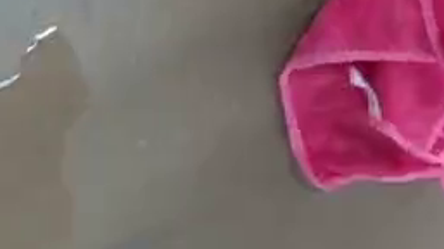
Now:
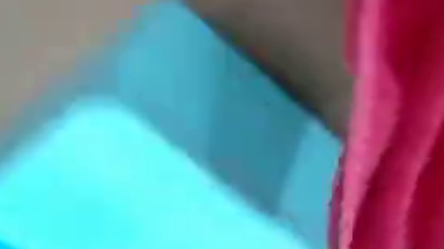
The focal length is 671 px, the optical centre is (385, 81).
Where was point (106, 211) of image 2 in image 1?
out of view
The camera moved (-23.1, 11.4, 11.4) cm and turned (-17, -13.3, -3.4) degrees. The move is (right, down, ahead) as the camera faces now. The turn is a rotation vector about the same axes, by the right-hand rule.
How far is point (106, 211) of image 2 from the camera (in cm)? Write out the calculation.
Same point in image 1: out of view, so can't triangulate
Depth ~ 41.5 cm
